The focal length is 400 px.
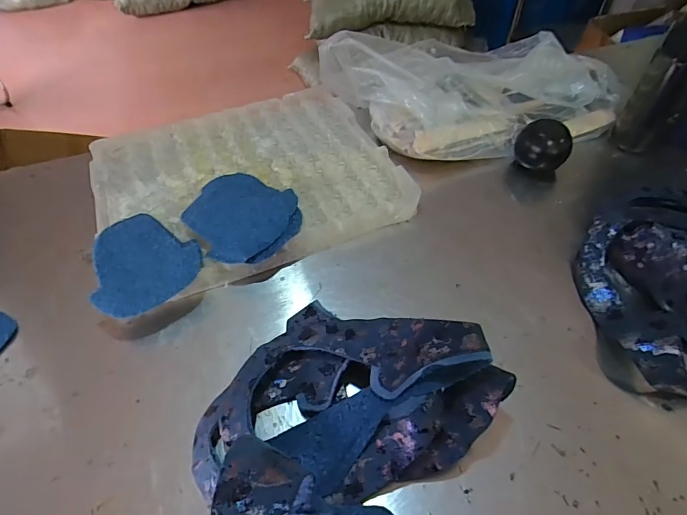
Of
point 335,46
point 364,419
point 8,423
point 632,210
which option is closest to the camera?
point 364,419

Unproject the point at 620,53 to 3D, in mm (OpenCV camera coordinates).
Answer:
(696, -512, 1016)

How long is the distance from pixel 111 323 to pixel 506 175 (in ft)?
2.139

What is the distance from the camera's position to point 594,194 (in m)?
0.723

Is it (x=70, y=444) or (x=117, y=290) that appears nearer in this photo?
(x=70, y=444)

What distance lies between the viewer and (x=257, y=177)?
661 millimetres

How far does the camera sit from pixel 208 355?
468 mm

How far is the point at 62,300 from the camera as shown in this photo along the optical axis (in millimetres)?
526

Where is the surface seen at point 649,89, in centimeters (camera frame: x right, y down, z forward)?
(48.3, -26.6, 64.0)

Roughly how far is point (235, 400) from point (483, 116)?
23.59 inches

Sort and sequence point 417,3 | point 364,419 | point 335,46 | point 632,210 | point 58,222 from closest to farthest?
point 364,419
point 632,210
point 58,222
point 335,46
point 417,3

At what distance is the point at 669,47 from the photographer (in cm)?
60.1

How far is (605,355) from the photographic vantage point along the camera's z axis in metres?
0.468

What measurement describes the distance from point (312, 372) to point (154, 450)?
0.171m

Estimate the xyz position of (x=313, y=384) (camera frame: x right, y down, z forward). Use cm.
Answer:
(-3.1, 13.4, 42.4)

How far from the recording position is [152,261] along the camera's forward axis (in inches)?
20.04

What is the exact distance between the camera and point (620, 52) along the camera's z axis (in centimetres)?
101.5

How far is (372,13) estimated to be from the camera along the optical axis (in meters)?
2.353

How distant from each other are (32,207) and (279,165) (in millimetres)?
383

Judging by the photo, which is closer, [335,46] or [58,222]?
[58,222]

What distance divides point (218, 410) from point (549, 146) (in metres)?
0.602

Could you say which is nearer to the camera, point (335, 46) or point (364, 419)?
point (364, 419)

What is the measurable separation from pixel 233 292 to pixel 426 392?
0.928 feet
